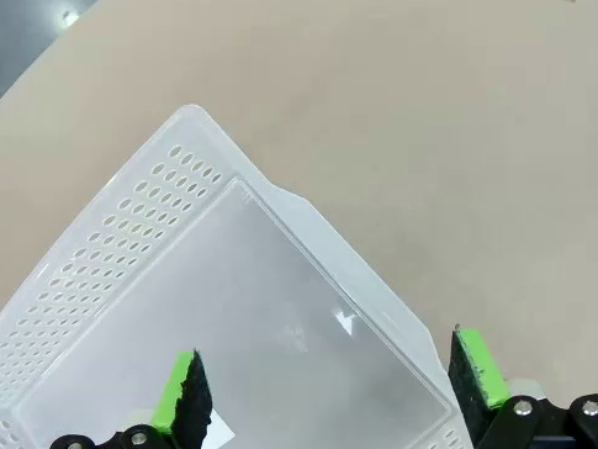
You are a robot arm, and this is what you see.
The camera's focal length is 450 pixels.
Input: Tell me which of the spot at pixel 358,386 and the spot at pixel 176,37 sits nearer to the lens.
A) the spot at pixel 358,386
B) the spot at pixel 176,37
Output: A
Input: Between the basket at 101,279 and the spot at pixel 78,28, what's closest to the camera?
A) the basket at 101,279
B) the spot at pixel 78,28
Output: A
Input: Check whether the distance from the camera to the spot at pixel 421,186 is below 50 cm.
A) No
B) Yes
Output: B
Input: What is the distance between the camera and the spot at pixel 122,387?
A) 53 cm
B) 26 cm
Output: B
Input: From the spot at pixel 28,322, how far is the basket at 101,279?
A) 3 cm
B) 1 cm
C) 5 cm
Output: C
